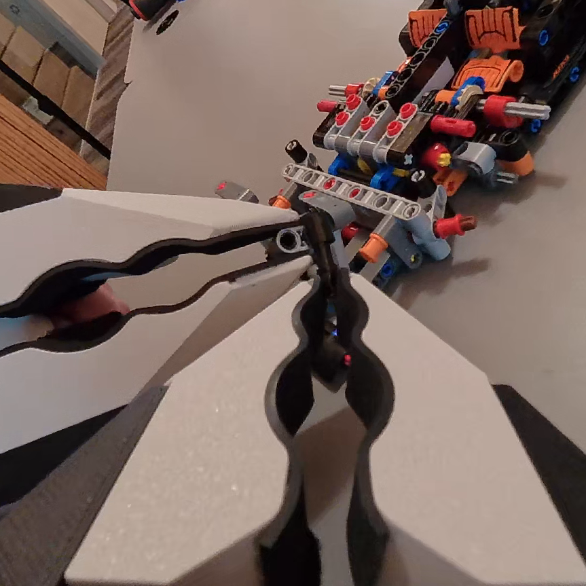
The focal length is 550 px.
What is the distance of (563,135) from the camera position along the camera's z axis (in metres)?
0.194

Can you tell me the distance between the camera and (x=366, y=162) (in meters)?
0.213

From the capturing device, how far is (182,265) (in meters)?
0.320

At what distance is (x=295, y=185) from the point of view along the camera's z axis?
24.0cm

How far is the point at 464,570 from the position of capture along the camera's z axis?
62 millimetres

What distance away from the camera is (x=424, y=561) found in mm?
64

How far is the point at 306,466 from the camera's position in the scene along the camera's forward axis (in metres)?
0.189
